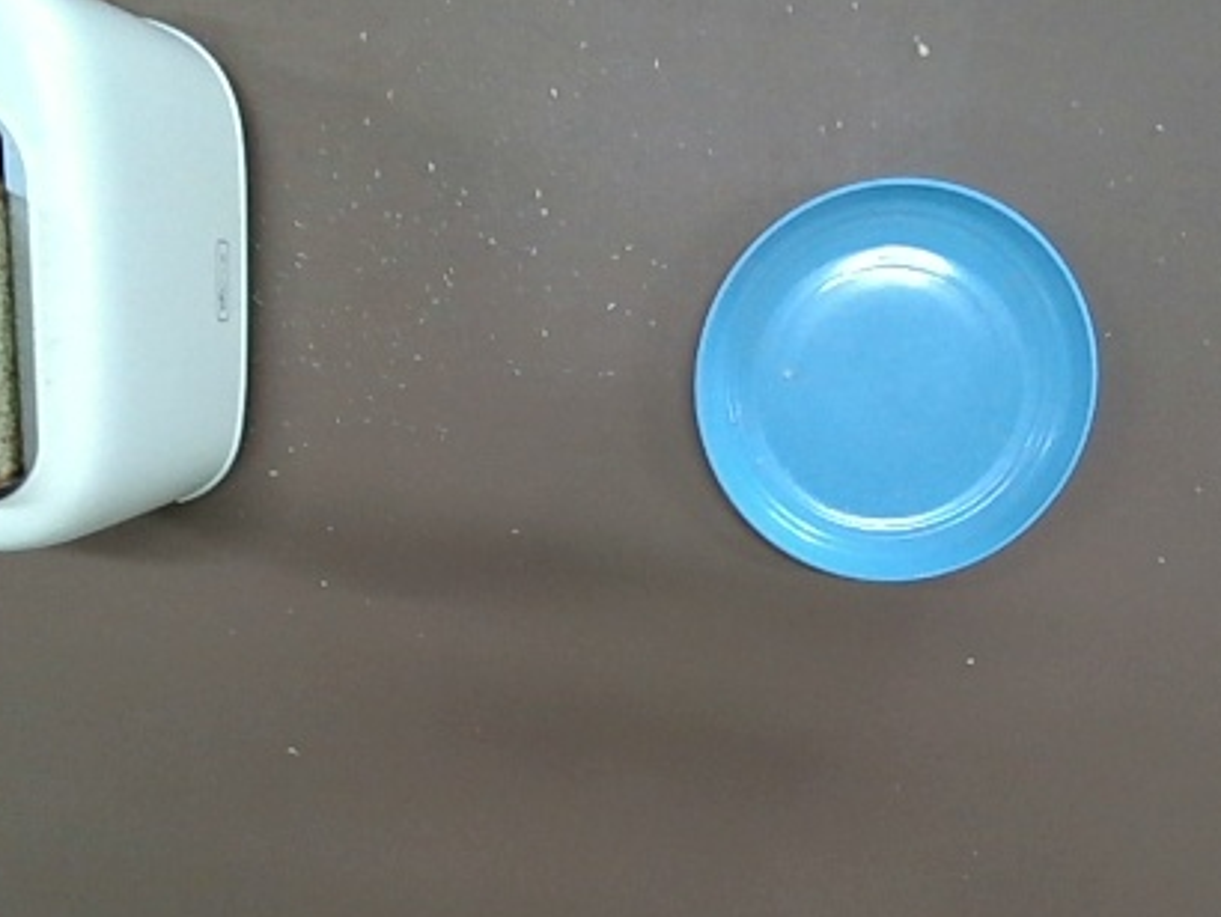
Would the blue plate at (897, 370) be too wide to fit between fingers spread 40cm apart? True or false? false
Which way should someone move the blue plate at (897, 370) so it appears centred left-to-right in the photo, with the camera unchanged? left
